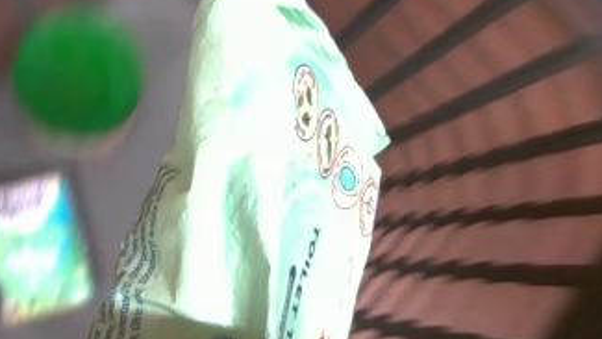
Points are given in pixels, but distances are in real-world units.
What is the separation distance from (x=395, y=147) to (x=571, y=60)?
138 mm

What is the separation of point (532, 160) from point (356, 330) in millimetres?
116

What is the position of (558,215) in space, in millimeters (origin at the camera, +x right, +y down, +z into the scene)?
(104, 19, 252)

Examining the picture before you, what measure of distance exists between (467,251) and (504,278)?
0.04 meters

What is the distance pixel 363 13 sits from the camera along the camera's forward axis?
318 millimetres

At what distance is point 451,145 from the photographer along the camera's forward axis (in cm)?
33.4

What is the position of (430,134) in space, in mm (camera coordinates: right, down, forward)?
(72, -20, 347)

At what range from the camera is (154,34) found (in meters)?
0.41

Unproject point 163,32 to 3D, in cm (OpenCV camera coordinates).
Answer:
(-9.5, -9.4, 40.6)

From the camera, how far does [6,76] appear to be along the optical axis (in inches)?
14.08

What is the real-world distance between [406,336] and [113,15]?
280 mm

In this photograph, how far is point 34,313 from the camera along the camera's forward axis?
0.35 metres

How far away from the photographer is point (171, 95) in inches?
15.75

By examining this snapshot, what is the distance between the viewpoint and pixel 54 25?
30.3 centimetres

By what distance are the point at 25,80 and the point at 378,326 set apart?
0.21 m

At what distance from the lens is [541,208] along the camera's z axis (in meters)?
0.27

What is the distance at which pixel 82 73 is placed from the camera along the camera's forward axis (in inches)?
11.95

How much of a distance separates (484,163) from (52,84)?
0.22m
